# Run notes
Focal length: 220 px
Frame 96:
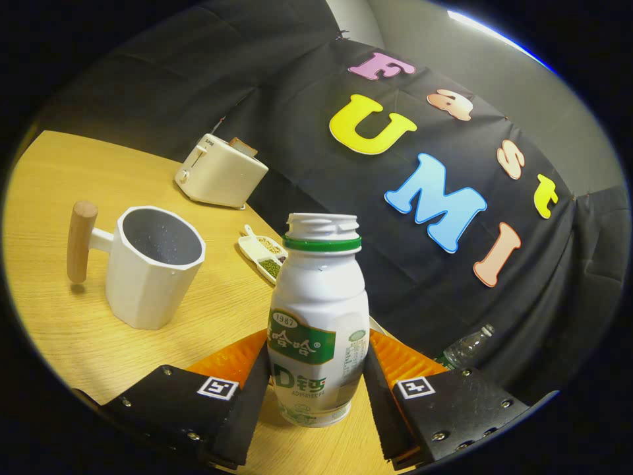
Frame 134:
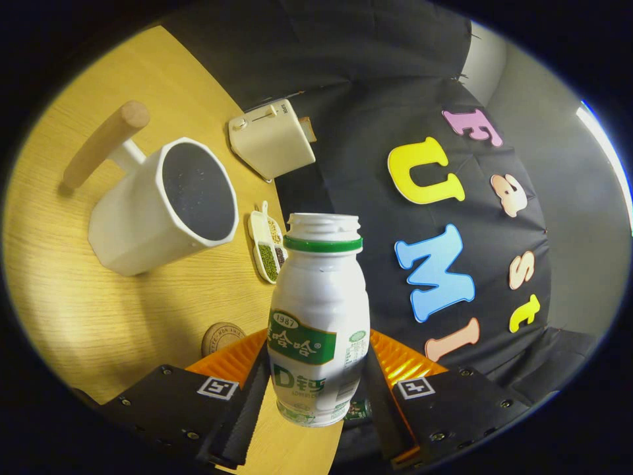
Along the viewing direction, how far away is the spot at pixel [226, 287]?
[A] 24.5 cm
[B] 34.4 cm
[A]
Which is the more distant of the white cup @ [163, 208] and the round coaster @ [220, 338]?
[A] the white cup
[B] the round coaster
[B]
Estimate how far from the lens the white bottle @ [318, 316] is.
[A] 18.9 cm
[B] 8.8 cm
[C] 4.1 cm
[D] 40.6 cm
[B]
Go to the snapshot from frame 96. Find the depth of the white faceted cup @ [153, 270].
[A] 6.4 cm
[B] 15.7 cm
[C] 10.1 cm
[C]
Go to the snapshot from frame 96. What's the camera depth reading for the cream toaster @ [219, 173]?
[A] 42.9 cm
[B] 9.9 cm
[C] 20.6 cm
[A]
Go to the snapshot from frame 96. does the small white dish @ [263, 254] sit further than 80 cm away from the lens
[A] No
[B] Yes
[A]
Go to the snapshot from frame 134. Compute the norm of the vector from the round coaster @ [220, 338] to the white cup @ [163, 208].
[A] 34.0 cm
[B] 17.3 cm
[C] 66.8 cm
[B]
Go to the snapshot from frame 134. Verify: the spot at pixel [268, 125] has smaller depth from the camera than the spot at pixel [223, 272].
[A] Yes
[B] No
[B]
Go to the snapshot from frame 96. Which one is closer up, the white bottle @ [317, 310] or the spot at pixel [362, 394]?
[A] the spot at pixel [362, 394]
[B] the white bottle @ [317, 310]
[B]
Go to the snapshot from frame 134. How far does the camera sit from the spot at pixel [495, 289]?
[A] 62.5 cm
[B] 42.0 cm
[A]
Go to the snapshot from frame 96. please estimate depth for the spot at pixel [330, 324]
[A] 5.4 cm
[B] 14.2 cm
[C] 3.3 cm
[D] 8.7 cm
[D]
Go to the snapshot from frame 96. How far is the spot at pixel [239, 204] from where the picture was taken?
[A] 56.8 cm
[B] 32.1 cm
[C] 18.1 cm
[A]
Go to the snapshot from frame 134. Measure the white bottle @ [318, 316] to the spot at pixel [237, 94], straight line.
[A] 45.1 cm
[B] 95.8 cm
[B]
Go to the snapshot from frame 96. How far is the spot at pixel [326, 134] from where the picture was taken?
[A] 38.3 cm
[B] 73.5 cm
[B]
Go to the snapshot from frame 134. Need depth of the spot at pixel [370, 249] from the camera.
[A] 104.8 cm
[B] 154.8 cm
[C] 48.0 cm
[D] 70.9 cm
[D]
